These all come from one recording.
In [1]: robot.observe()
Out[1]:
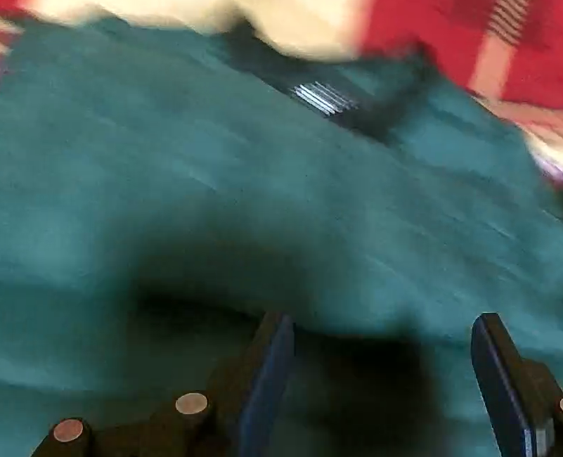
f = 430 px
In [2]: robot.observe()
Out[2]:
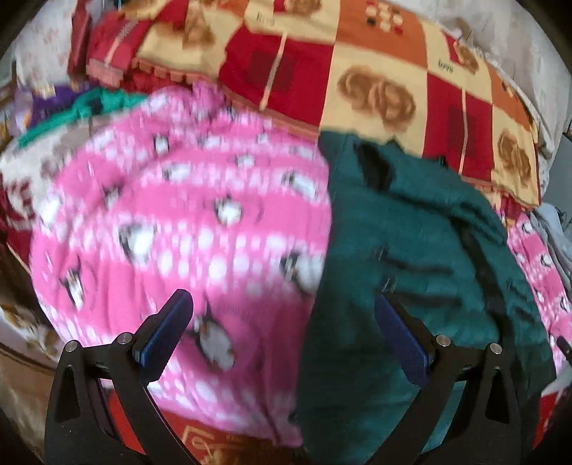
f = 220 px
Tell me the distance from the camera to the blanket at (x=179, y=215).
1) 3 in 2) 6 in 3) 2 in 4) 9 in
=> 4
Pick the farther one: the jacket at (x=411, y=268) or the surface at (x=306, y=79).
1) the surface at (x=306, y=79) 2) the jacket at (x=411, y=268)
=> 1
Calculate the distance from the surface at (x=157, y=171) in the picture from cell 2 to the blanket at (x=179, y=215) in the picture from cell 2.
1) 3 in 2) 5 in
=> 2
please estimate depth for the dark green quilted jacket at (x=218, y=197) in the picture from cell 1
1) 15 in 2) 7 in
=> 2
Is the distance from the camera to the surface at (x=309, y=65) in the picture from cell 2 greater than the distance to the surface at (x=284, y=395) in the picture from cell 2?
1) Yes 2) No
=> 1
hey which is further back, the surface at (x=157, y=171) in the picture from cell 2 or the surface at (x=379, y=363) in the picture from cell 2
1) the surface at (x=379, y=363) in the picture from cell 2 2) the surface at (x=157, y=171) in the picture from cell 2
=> 2
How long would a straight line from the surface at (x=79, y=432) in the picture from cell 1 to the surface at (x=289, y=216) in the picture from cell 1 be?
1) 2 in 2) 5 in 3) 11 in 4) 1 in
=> 2
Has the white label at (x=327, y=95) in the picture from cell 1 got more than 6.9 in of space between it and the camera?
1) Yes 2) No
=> 1
